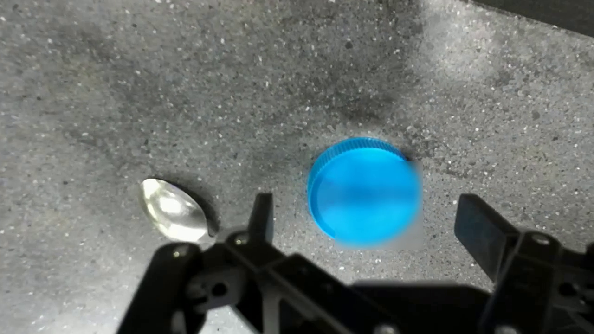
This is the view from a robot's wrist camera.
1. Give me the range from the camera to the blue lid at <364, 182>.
21.5 centimeters or so.
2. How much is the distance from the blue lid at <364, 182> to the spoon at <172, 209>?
13.1 centimeters
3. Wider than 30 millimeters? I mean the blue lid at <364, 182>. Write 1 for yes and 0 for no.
1
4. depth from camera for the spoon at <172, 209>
I'd estimate 23.5 centimeters.
